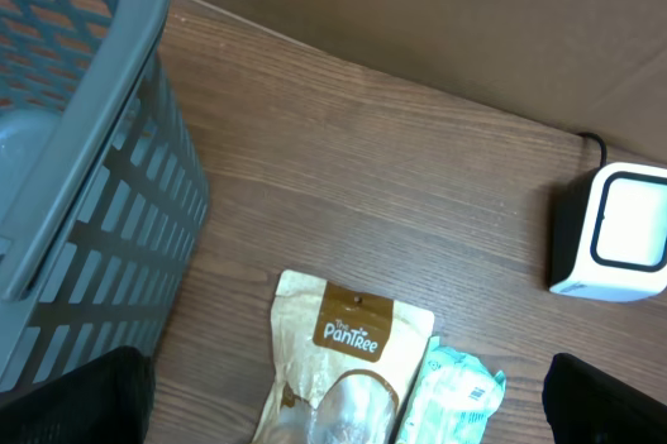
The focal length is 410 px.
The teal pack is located 31.9 cm from the end effector's fingertips.
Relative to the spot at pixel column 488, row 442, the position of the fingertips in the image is higher.
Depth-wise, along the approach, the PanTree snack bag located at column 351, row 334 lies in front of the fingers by 21.7 cm.
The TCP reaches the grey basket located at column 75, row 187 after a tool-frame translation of 9.8 cm left, 1.9 cm up and 6.9 cm forward.
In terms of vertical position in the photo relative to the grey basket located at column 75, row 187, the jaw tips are further down.
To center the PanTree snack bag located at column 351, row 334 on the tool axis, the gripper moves 0.5 cm right and 17.7 cm down.
